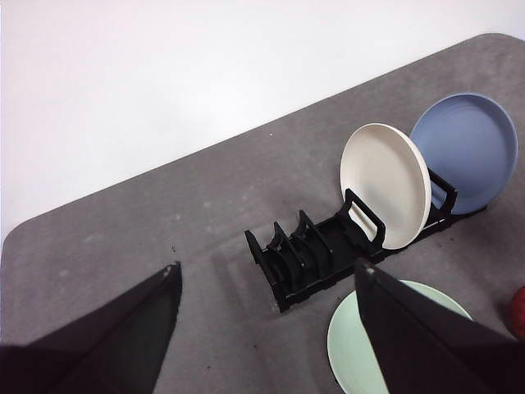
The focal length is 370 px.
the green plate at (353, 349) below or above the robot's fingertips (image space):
below
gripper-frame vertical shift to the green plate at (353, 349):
31 cm down
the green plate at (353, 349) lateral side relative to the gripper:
right
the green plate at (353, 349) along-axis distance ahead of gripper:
30 cm
